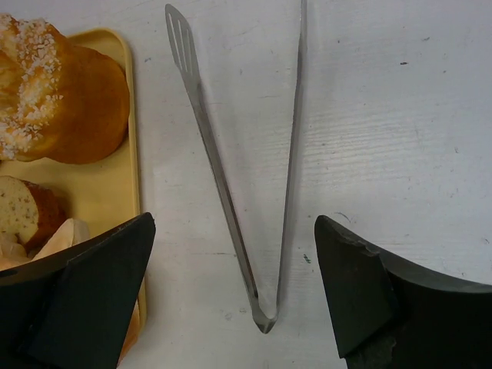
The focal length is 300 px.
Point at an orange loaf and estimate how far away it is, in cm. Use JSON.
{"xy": [65, 95], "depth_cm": 21.6}
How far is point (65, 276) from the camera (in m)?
0.079
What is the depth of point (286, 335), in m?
0.251
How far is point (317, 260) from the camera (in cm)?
24.3
